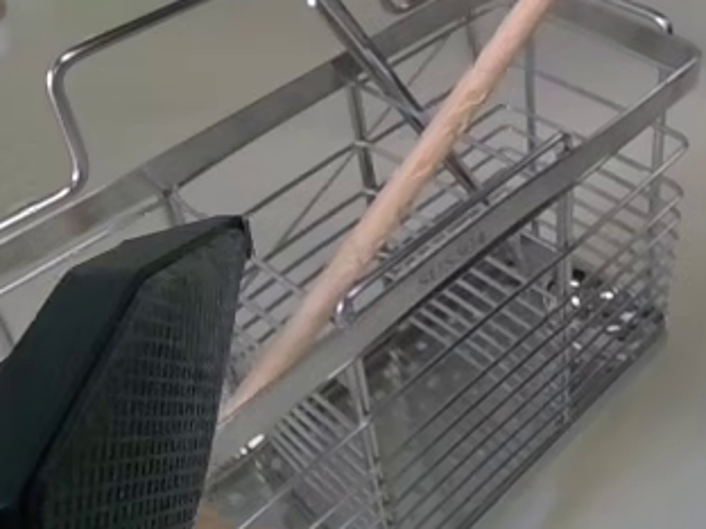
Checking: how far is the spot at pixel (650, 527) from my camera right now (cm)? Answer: 28.5 cm
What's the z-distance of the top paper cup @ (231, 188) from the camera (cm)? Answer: not visible
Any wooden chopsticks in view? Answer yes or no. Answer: yes
